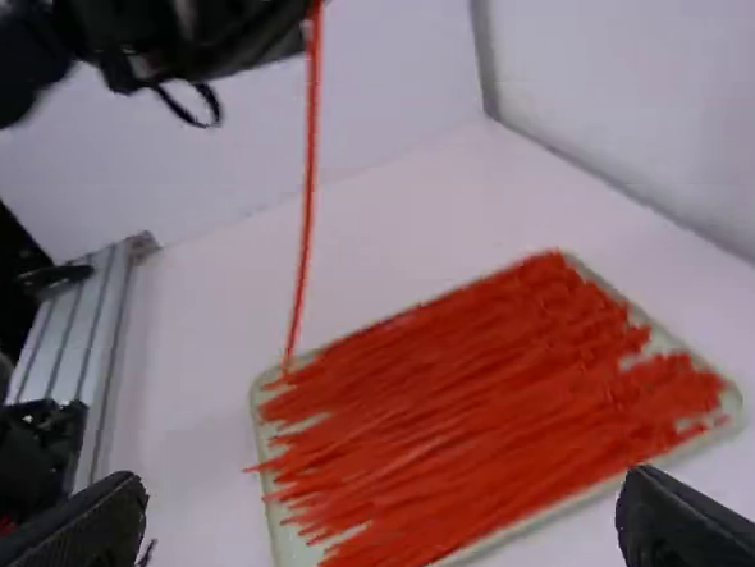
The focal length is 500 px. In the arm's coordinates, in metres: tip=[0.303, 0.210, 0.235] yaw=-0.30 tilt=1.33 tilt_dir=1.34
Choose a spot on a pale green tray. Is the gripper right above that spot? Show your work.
Pale green tray: at (296, 557)
Spot straight below the gripper: below the image
Offset right in the image ≈ -0.144 m
Offset up in the image ≈ 0.120 m
Image right, in the arm's axes = (cos(yaw), sin(yaw)) = (cos(-0.30), sin(-0.30)) = (0.955, -0.296)
Image up, in the arm's axes = (-sin(yaw), cos(yaw)) = (0.296, 0.955)
Move = offset right * image right + offset up * image up = -0.144 * (0.955, -0.296) + 0.120 * (0.296, 0.955) = (-0.102, 0.157) m
Target = tip + move = (0.303, 0.210) + (-0.102, 0.157) = (0.201, 0.367) m
Length of the move = sqrt((-0.102)^2 + 0.157^2) = 0.187 m
Lined up (within 0.02 m)? 0.187 >= 0.02, so no
